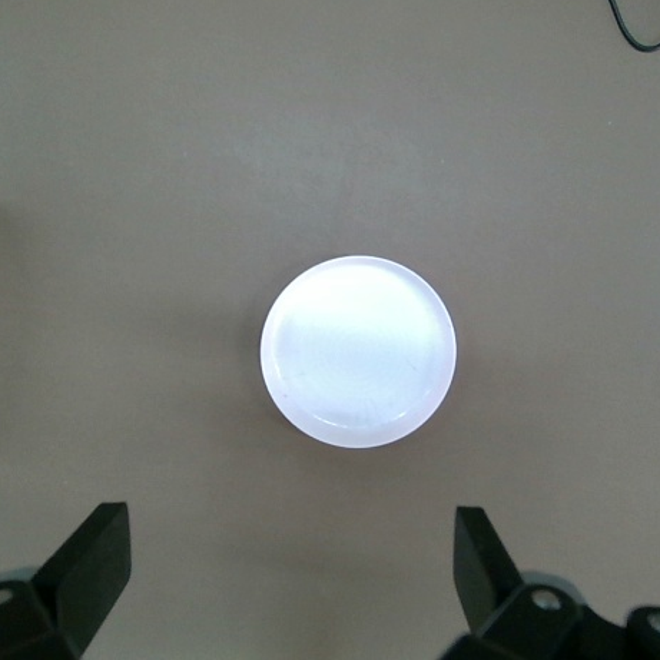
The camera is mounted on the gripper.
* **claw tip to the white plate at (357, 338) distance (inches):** 15
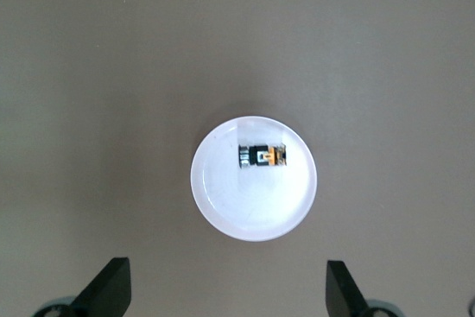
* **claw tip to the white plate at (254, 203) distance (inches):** 14
